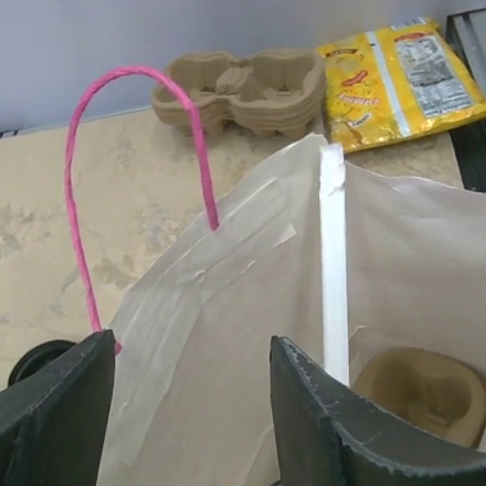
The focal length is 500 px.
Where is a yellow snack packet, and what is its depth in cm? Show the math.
Pixel: (399, 86)
Edge pixels: (326, 101), (463, 66)
Span in the image = sqrt((463 - 326)^2 + (101 - 66)^2) = 141 px
Physical span ≈ 15.7 cm
Depth = focal length * physical span / span in the image = 500 * 15.7 / 141 = 55.7 cm
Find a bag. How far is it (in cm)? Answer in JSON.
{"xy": [459, 275], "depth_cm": 26.5}
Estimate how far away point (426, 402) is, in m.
0.39
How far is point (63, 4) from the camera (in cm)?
67.2
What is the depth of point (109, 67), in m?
0.75
